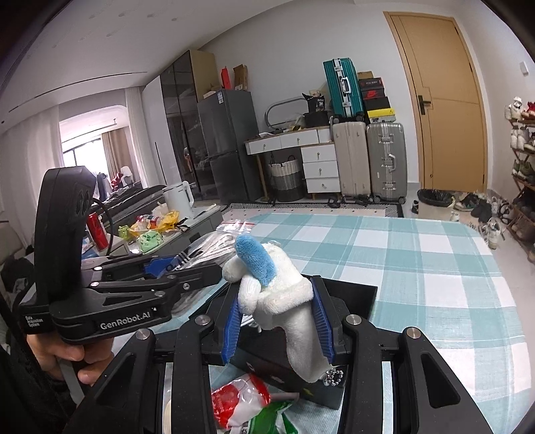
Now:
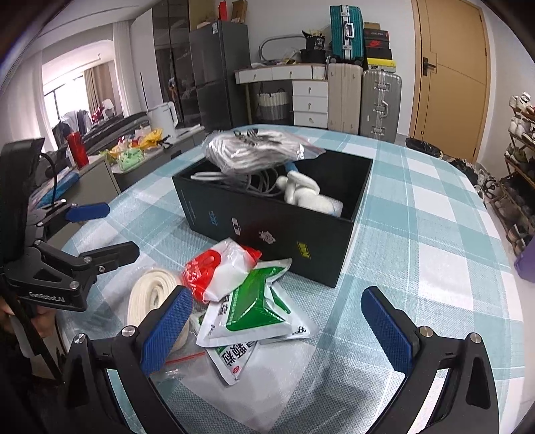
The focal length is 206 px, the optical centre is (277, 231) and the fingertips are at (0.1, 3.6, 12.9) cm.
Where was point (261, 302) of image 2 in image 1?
[273, 432]
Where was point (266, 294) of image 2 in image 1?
[277, 423]
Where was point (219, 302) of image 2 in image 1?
[240, 426]
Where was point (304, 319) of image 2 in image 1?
out of view
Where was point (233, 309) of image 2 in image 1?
[251, 433]
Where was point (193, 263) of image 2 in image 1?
[216, 396]
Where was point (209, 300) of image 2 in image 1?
[231, 425]
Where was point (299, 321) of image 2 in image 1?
out of view
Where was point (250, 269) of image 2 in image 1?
[263, 406]
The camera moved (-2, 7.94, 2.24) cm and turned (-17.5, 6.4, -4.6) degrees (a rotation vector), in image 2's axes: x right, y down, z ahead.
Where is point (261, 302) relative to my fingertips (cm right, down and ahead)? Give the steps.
Match in image 1: (273, 432)
Lens distortion: too large to triangulate
Depth by eye ≈ 12.7 cm
Right of the camera ≈ -1.0 cm
Down from the camera ≈ 4.6 cm
Offset = (right, down, depth) − fingertips = (-1.0, 4.6, 12.7) − (0.1, 3.6, 12.9) = (-1.1, 1.0, -0.2) cm
Between the fingers? yes
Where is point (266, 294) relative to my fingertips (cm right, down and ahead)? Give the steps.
Match in image 1: (277, 423)
Lens distortion: too large to triangulate
Depth by eye ≈ 13.7 cm
Right of the camera ≈ -0.8 cm
Down from the camera ≈ 4.4 cm
Offset = (right, down, depth) − fingertips = (-0.8, 4.4, 13.7) − (0.1, 3.6, 12.9) = (-0.9, 0.8, 0.8) cm
Between the fingers? maybe
